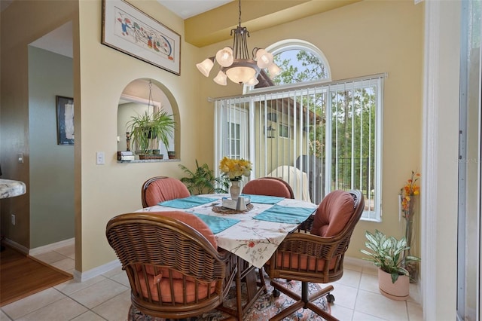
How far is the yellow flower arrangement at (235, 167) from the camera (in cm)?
194.8
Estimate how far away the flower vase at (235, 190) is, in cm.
209.2
